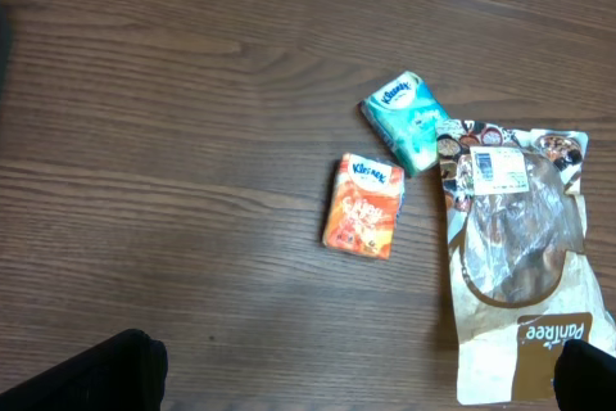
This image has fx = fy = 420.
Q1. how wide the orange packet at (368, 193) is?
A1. Best guess: 5 cm.

